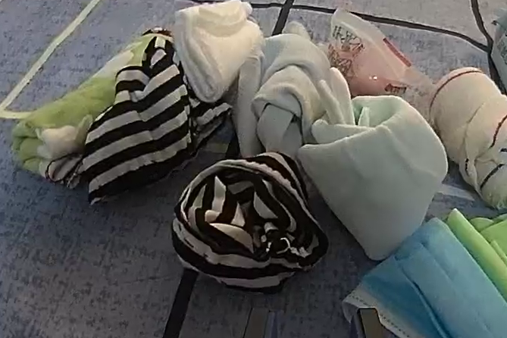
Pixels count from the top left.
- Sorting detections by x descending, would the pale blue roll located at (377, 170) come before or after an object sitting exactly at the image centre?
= before
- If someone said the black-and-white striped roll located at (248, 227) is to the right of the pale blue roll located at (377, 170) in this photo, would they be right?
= no
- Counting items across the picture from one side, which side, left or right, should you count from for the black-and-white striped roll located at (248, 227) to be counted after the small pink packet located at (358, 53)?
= right
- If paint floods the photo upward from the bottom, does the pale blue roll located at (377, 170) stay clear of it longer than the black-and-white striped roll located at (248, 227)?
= yes
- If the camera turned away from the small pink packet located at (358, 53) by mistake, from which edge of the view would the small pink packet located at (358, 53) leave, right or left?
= right
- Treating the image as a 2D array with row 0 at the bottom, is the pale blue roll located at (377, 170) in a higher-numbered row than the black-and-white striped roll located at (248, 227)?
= yes
